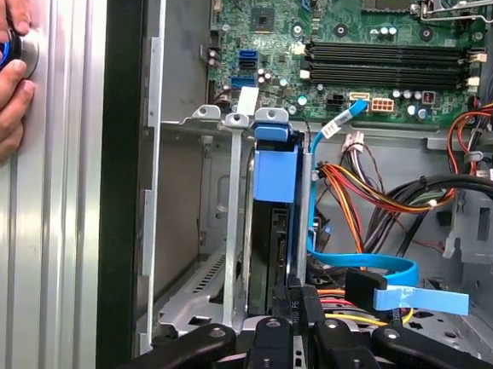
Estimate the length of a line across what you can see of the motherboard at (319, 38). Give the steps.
Actual span ≈ 24.5 cm
Edge pixels: (211, 34), (483, 45)
Apparent span = sqrt((483 - 211)^2 + (45 - 34)^2) = 272 px
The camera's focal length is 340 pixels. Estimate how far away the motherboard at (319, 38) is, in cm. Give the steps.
Depth = focal length * actual span / apparent span = 340 * 24.5 / 272 = 30.6 cm
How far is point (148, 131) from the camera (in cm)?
17.2
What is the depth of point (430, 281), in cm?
31.7
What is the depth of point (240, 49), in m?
0.317
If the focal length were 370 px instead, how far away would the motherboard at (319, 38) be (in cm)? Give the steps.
Depth = focal length * actual span / apparent span = 370 * 24.5 / 272 = 33.3 cm
